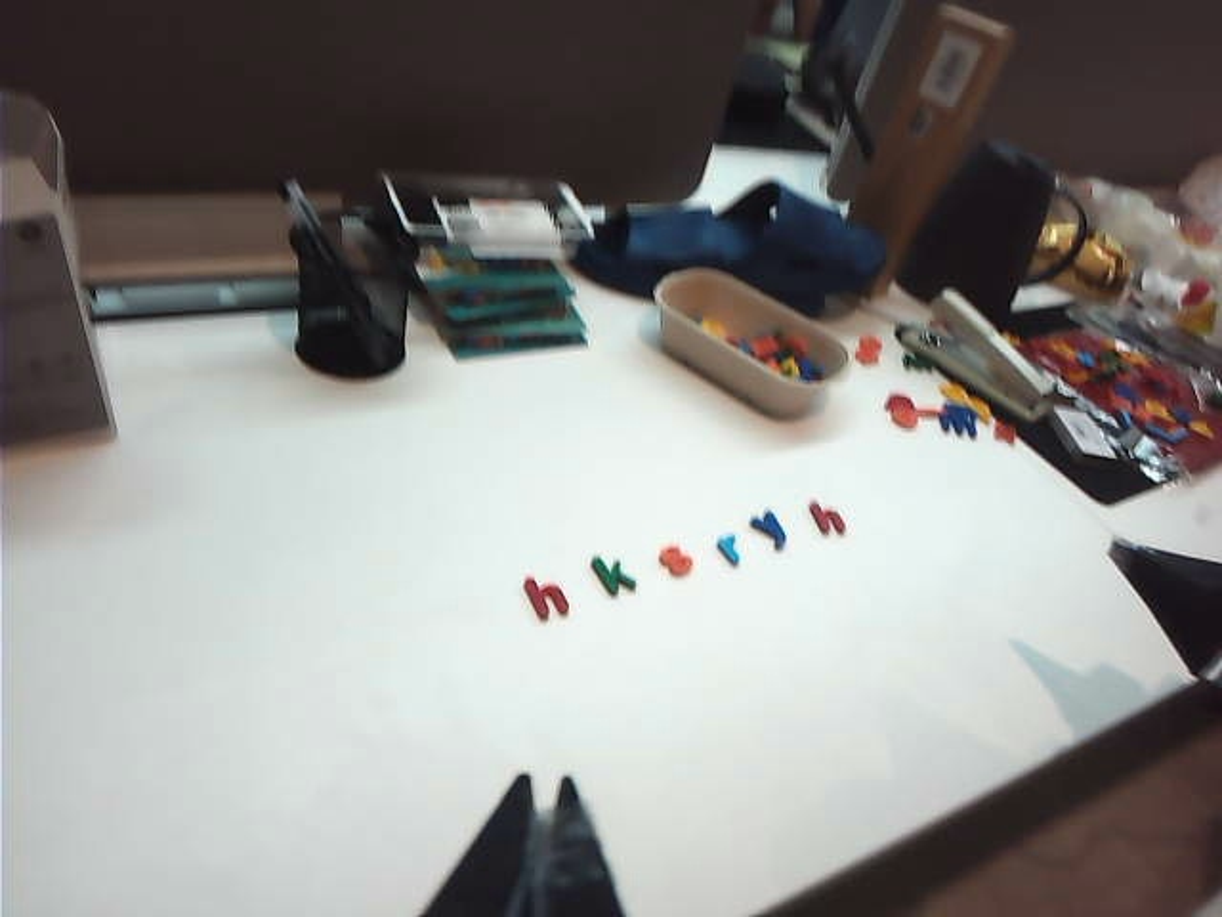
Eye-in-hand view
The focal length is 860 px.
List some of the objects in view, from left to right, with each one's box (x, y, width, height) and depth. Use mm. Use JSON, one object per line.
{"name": "green packet", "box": [416, 248, 155, 46], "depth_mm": 736}
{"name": "green packet", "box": [437, 290, 132, 33], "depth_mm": 772}
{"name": "green packet", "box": [439, 309, 147, 31], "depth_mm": 780}
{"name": "green packet", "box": [451, 334, 135, 25], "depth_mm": 737}
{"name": "blue cloth", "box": [573, 183, 313, 132], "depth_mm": 855}
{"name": "beige plastic container", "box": [655, 267, 193, 149], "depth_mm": 838}
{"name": "black mug", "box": [897, 141, 193, 188], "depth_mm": 968}

